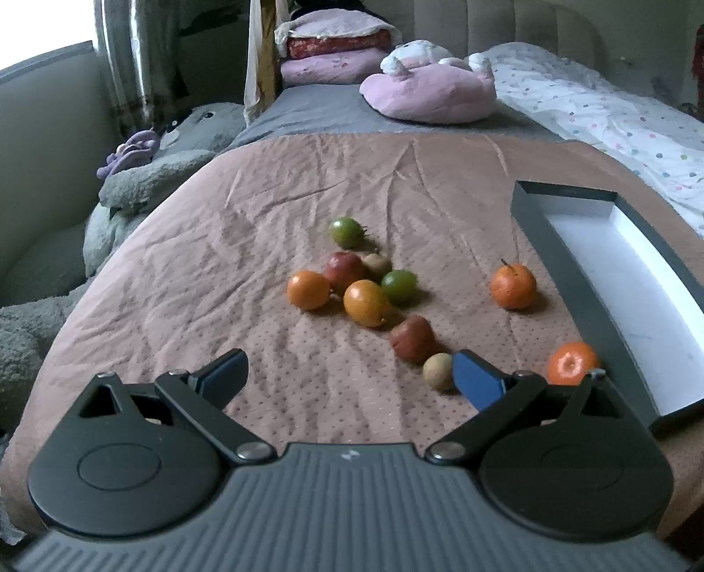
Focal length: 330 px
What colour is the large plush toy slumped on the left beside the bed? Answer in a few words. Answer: Grey
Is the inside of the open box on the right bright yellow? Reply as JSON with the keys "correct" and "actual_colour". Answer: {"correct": false, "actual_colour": "white"}
What's the 3D distance the dark red fruit @ (x=412, y=339) to the brown dotted blanket @ (x=264, y=211)? Roughly is fine. Spell it out. Answer: twenty-five centimetres
Which sits in front relative to the camera, the pink plush cushion @ (x=429, y=95) or the dark red fruit @ (x=412, y=339)? Answer: the dark red fruit
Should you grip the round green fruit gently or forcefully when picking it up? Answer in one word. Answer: Gently
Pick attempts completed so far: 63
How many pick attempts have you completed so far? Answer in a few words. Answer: 63 pick attempts
